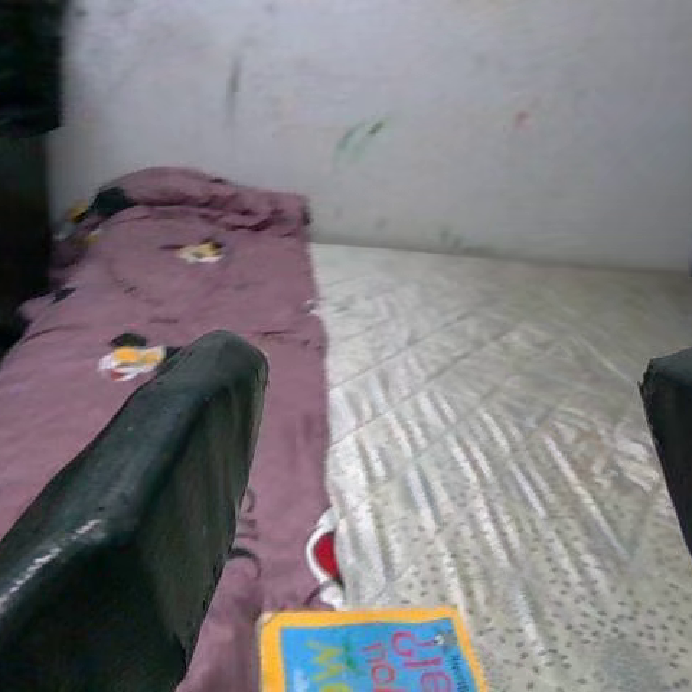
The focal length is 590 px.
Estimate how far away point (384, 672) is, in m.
0.468
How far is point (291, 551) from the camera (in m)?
0.546
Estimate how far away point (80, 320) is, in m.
0.881
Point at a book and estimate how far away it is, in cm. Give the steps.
Location: (369, 653)
Edge pixels: (260, 649), (473, 649)
Span in pixels = 473 - 260 = 213 px
Real span: about 18.2 cm
Distance = focal length * real span / span in pixels = 590 * 18.2 / 213 = 50.4 cm
